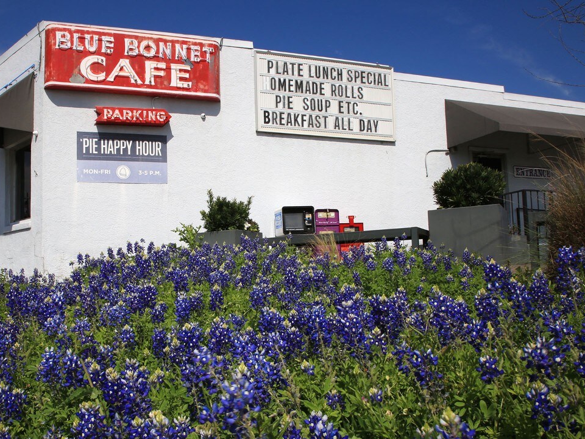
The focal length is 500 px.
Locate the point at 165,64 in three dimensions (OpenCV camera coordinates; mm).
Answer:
(-2941, -3585, 11522)

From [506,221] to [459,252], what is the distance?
949mm

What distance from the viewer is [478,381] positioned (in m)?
2.07

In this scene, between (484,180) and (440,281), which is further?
(484,180)

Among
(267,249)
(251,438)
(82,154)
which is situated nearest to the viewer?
(251,438)

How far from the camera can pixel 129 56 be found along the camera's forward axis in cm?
1127

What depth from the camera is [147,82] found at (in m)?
11.4

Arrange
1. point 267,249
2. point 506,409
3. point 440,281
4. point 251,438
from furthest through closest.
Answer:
point 267,249
point 440,281
point 506,409
point 251,438

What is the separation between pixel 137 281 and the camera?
5.35 m

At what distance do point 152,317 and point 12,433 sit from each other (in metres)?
1.34

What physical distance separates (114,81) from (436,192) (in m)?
7.35

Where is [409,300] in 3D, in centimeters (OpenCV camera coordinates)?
(87, 61, 380)

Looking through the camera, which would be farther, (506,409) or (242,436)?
(506,409)

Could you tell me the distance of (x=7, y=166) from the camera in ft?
40.0

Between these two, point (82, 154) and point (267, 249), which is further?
point (82, 154)

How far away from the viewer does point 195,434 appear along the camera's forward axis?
1.82 metres

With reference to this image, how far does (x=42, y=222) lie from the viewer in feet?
34.9

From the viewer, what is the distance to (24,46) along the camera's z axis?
11865mm

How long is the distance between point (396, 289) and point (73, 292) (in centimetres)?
291

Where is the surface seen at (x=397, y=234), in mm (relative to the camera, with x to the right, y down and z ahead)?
(1949, 278, 9432)

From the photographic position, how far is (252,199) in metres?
12.3

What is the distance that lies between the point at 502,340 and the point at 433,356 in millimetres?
529

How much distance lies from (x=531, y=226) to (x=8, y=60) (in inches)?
498
